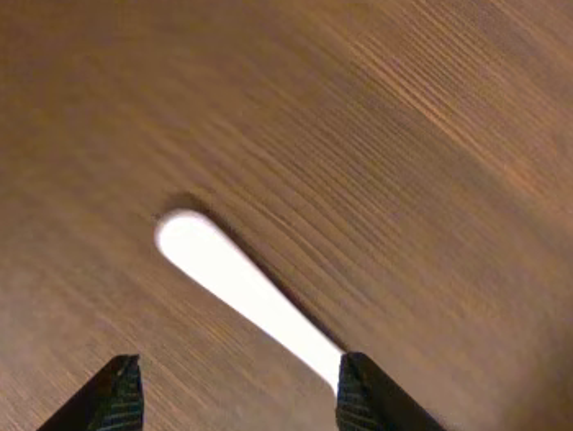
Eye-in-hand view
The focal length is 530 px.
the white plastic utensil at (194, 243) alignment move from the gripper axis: Left 2 cm, down 4 cm
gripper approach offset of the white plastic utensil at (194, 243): 12 cm
